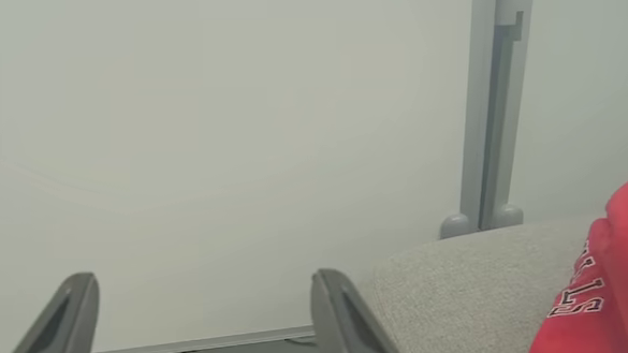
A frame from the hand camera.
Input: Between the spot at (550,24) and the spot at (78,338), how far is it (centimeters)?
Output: 77 centimeters.
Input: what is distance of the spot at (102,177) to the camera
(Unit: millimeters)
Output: 688 millimeters.
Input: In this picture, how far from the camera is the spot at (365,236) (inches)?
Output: 32 inches.
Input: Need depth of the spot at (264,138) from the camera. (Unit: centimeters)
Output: 72 centimeters.
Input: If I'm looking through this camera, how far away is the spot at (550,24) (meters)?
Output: 0.74 meters.
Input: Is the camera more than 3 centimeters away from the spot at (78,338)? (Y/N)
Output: Y.
